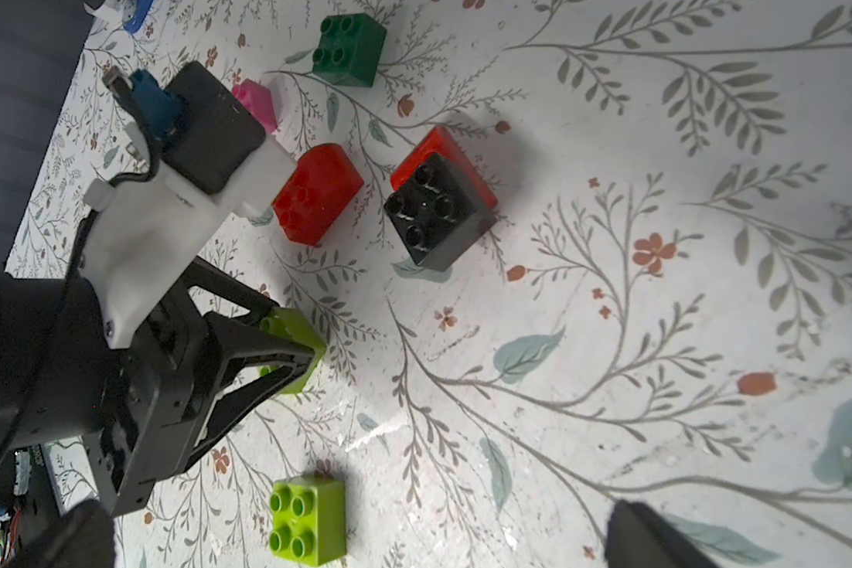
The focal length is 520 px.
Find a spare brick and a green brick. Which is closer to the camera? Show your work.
Spare brick: at (308, 518), depth ~ 24.4 cm
Green brick: at (347, 50), depth ~ 28.0 cm
Comparison: 24.4 < 28.0
Answer: spare brick
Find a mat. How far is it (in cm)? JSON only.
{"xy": [772, 263], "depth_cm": 16.4}
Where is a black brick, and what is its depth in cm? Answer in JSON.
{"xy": [436, 212], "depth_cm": 20.2}
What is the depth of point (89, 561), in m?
0.088
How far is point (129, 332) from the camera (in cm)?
18.5
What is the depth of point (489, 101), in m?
0.241
